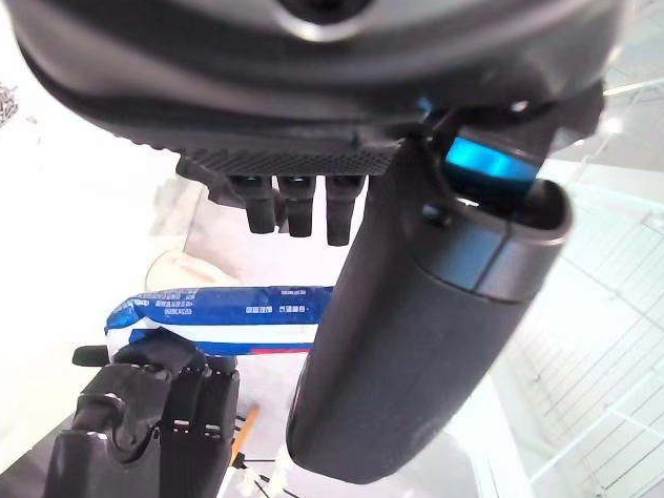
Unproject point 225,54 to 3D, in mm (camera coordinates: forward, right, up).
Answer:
(47, -15, 28)

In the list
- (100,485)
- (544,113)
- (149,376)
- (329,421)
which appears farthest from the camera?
(149,376)

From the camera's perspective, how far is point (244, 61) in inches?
1.86

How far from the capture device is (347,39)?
4.4 centimetres

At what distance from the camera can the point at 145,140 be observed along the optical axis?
0.216 feet

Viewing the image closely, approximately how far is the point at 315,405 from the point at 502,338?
4.7cm

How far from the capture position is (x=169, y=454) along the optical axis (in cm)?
18.2

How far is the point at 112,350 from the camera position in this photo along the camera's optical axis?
151 mm

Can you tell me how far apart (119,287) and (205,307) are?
428mm

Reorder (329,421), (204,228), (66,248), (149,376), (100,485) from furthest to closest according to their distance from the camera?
(204,228) → (66,248) → (149,376) → (100,485) → (329,421)

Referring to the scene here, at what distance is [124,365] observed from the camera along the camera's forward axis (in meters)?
0.135

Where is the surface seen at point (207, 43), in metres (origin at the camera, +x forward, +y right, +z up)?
(0.046, -0.018, 0.029)

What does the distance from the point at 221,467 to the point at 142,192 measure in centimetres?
36.7

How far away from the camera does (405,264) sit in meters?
0.054

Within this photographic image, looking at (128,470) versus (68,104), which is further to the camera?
(128,470)

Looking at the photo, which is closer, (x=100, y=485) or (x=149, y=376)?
(x=100, y=485)

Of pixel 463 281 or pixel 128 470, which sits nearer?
pixel 463 281

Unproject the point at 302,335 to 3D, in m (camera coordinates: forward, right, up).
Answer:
(0.145, -0.014, -0.040)

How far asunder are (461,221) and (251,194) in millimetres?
104

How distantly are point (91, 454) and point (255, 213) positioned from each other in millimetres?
109

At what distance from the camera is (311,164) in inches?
3.09

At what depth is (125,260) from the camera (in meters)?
0.478

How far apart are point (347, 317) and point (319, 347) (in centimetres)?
1.6
